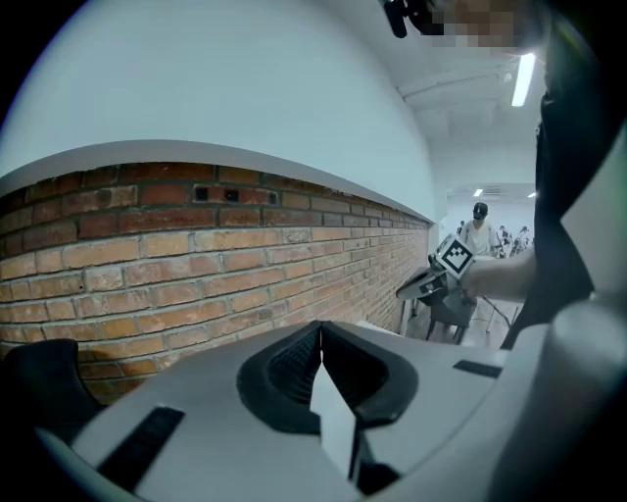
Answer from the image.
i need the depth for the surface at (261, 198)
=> 397 millimeters
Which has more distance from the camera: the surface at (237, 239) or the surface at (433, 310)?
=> The surface at (433, 310)
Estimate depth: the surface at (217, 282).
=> 337 millimeters
